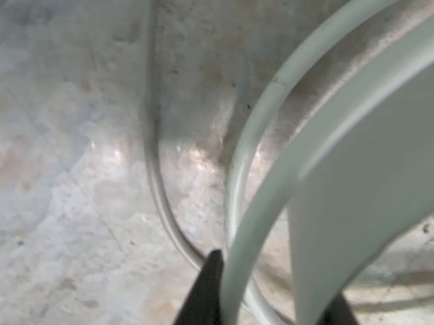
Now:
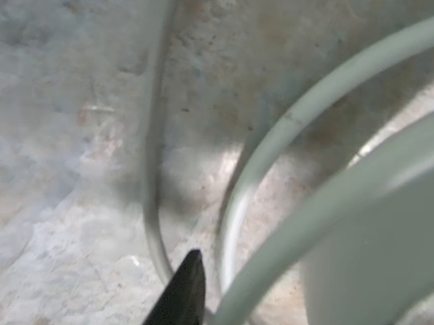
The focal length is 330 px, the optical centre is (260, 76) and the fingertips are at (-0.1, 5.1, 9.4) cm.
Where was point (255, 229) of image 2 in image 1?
[249, 181]
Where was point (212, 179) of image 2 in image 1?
[205, 135]
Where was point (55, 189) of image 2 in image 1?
[68, 154]
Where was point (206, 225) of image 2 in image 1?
[204, 180]
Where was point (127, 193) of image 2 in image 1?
[131, 154]
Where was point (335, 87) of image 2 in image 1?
[316, 47]
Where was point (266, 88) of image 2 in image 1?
[244, 47]
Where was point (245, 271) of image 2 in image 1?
[243, 225]
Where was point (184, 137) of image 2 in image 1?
[176, 97]
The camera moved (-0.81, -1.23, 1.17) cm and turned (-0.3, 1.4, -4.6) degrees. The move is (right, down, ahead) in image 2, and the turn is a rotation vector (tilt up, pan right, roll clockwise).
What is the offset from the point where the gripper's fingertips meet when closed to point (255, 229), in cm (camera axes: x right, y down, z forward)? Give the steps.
Same point in image 1: (249, 181)
Lens distortion: small
Without the rotation = (249, 181) rotated by (0.3, -1.4, 4.6) degrees = (233, 178)
Disparity in y = 178 - 229 = -51 px
Pixels from centre = 178 - 76 = 102 px
Depth = (focal length * move down - pixels from centre * move ahead) / disparity = (330 * (-1.23) - 102 * 1.17) / (-51) = (-405.9 - 119.34) / (-51) = -525.24 / (-51) = 10.3 cm
Right of the camera ~ -0.2 cm
Down from the camera ~ 4.4 cm
From the fingertips = (right, down, depth) - fingertips = (-0.2, 4.4, 10.3) - (-0.1, 5.1, 9.4) = (-0.1, -0.7, 0.9) cm
Between the fingers? maybe
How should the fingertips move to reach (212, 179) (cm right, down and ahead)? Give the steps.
Same point in image 1: (205, 135)
Lens distortion: small
Without the rotation = (205, 135) rotated by (0.3, -1.4, 4.6) degrees = (192, 129)
Disparity in y = 129 - 179 = -50 px
Pixels from centre = 129 - 76 = 53 px
Depth = (focal length * move down - pixels from centre * move ahead) / disparity = (330 * (-1.23) - 53 * 1.17) / (-50) = (-405.9 - 62.01) / (-50) = -467.91 / (-50) = 9.4 cm
Right of the camera ~ -1.4 cm
Down from the camera ~ 2.7 cm
From the fingertips = (right, down, depth) - fingertips = (-1.4, 2.7, 9.4) - (-0.1, 5.1, 9.4) = (-1.3, -2.4, 0.0) cm
Between the fingers? no
